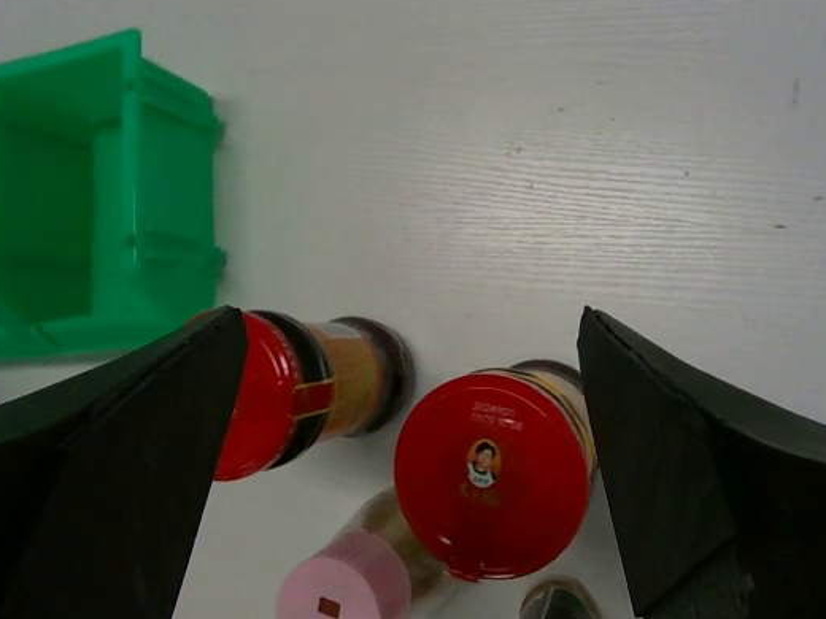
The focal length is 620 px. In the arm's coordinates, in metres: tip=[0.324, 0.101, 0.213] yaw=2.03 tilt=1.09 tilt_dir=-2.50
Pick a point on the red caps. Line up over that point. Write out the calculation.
Red caps: at (270, 394)
Spot straight below the gripper: (543, 344)
Error right in the picture ~ -0.080 m
Error up in the picture ~ -0.023 m
Picture right, in the arm's axes = (cos(yaw), sin(yaw)) = (cos(2.03), sin(2.03)) = (-0.443, 0.896)
Picture up, in the arm's axes = (-sin(yaw), cos(yaw)) = (-0.896, -0.443)
Move = error right * picture right + error up * picture up = -0.080 * (-0.443, 0.896) + (-0.023) * (-0.896, -0.443) = (0.056, -0.061) m
Goal = tip + move = (0.324, 0.101) + (0.056, -0.061) = (0.380, 0.040) m
Length of the move = sqrt(0.056**2 + (-0.061)**2) = 0.083 m
Lined up to begin with (within 0.02 m)? 0.083 >= 0.02, so no
